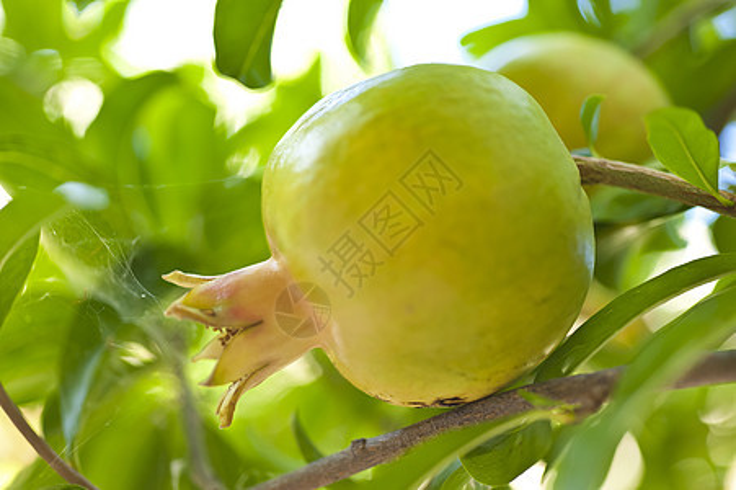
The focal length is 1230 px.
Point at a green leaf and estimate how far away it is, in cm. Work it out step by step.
Pixel: (82, 361)
Edges: (66, 441), (97, 302)
Apparent span = √((97 − 66)² + (441 − 302)²) = 142 px
Physical span ≈ 4.0 cm
Depth = focal length × physical span ÷ apparent span = 1230 × 4.0 ÷ 142 = 34.6 cm
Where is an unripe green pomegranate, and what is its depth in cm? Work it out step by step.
Pixel: (408, 242)
Edges: (199, 356), (571, 160)
Apparent span = √((571 − 199)² + (356 − 160)²) = 420 px
Physical span ≈ 9.6 cm
Depth = focal length × physical span ÷ apparent span = 1230 × 9.6 ÷ 420 = 28.1 cm
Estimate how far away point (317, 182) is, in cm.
28.1
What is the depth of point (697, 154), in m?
0.301
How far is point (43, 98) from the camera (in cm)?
41.0
